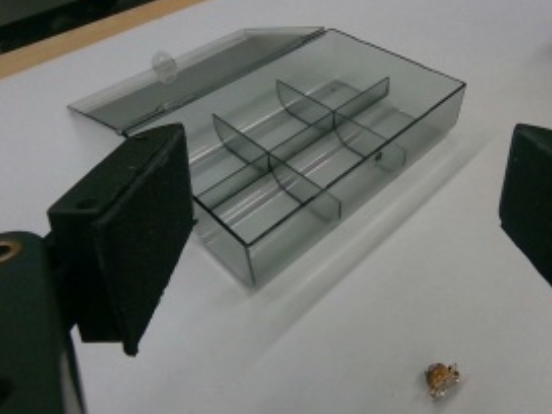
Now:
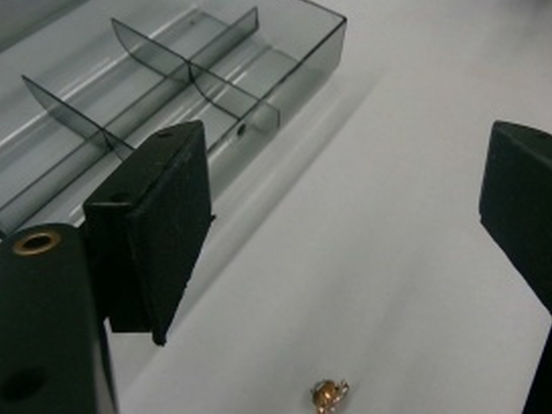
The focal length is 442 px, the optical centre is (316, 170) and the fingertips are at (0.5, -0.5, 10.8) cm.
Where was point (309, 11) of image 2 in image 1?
[434, 79]
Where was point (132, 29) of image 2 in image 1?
[292, 88]
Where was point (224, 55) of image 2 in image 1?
[358, 113]
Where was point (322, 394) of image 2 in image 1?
[434, 376]
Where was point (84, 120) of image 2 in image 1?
[254, 147]
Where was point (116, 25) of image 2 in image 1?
[280, 85]
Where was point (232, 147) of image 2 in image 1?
[361, 178]
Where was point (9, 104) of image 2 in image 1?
[200, 134]
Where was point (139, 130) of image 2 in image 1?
[292, 159]
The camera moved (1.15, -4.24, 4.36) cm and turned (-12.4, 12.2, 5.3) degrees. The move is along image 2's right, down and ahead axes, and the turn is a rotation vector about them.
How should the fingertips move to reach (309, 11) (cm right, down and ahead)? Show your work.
Match in image 1: (434, 79)
Lens distortion: small
Without the rotation = (434, 79) rotated by (12.4, -12.2, -5.3) degrees = (328, -29)
Disparity in y = -29 - 11 = -40 px
Pixels from centre = -29 - 170 = -199 px
Depth = (focal length * move down - pixels from centre * move ahead) / disparity = (442 * (-4.24) - (-199) * 4.36) / (-40) = (-1874.08 - (-867.64)) / (-40) = -1006.44 / (-40) = 25.2 cm
Right of the camera = (x - centre x) * depth / focal length = (309 - 316) * 25.2 / 442 = -0.4 cm
Down from the camera = (y - centre y) * depth / focal length = (11 - 170) * 25.2 / 442 = -9.1 cm
From the fingertips = (right, down, depth) - fingertips = (-0.4, -9.1, 25.2) - (0.5, -0.5, 10.8) = (-0.9, -8.6, 14.4) cm
Between the fingers? no
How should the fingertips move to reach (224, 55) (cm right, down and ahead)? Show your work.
Match in image 1: (358, 113)
Lens distortion: small
Without the rotation = (358, 113) rotated by (12.4, -12.2, -5.3) degrees = (253, 11)
Disparity in y = 11 - 55 = -44 px
Pixels from centre = 11 - 170 = -159 px
Depth = (focal length * move down - pixels from centre * move ahead) / disparity = (442 * (-4.24) - (-159) * 4.36) / (-44) = (-1874.08 - (-693.24)) / (-44) = -1180.84 / (-44) = 26.8 cm
Right of the camera = (x - centre x) * depth / focal length = (224 - 316) * 26.8 / 442 = -5.6 cm
Down from the camera = (y - centre y) * depth / focal length = (55 - 170) * 26.8 / 442 = -7.0 cm
From the fingertips = (right, down, depth) - fingertips = (-5.6, -7.0, 26.8) - (0.5, -0.5, 10.8) = (-6.1, -6.5, 16.0) cm
Between the fingers? no
